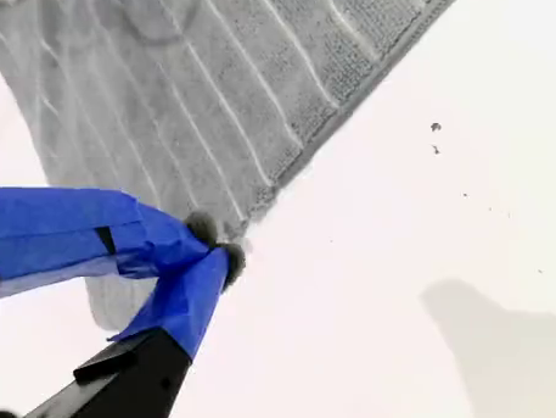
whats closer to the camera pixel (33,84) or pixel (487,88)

pixel (487,88)

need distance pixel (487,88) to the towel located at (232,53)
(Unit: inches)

5.1

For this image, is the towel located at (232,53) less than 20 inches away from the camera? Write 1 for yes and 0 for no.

1

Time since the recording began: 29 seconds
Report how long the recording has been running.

29 seconds

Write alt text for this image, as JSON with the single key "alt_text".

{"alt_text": "A gripper wrapped in blue material at the edge of a grey striped cloth on a white surface"}

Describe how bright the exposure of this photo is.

Very bright, somewhat overexposed

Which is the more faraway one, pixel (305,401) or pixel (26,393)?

pixel (26,393)

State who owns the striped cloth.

I can't tell from the photo who owns it.

